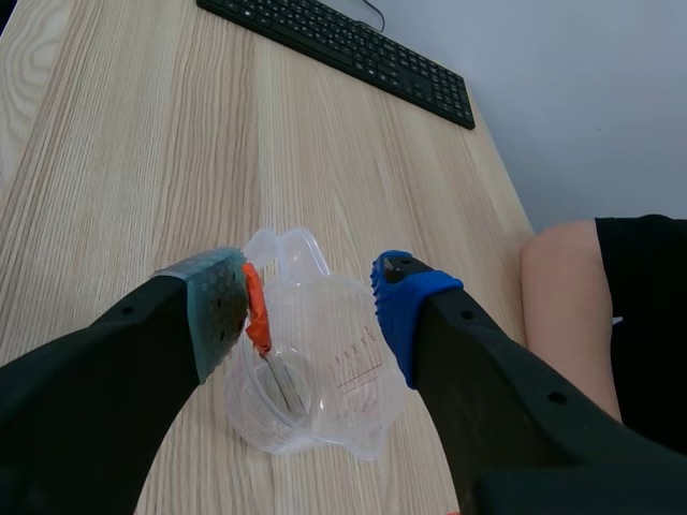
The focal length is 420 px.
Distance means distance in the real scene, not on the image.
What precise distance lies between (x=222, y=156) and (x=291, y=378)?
19.9 cm

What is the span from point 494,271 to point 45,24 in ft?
1.579

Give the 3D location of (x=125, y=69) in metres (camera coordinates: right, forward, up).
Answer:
(-0.194, 0.358, 0.160)

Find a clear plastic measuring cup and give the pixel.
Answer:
(327, 370)

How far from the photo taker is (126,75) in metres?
0.355

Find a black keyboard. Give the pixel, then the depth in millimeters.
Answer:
(344, 48), 549 millimeters

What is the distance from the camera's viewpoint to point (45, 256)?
0.248 metres

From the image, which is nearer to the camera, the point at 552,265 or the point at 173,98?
the point at 173,98

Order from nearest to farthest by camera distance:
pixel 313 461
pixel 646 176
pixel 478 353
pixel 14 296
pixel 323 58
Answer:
pixel 478 353, pixel 14 296, pixel 313 461, pixel 323 58, pixel 646 176

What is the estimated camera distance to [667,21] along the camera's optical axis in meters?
0.565

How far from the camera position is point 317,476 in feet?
0.857

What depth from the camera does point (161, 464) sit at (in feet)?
0.733

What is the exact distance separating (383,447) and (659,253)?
0.343m

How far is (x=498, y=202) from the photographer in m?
0.567

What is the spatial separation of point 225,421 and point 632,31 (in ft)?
2.355

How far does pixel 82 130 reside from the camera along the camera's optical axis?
306 millimetres

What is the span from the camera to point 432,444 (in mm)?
315

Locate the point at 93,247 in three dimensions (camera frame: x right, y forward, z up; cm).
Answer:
(-16.4, 26.6, 0.5)

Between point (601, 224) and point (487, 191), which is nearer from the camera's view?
point (601, 224)
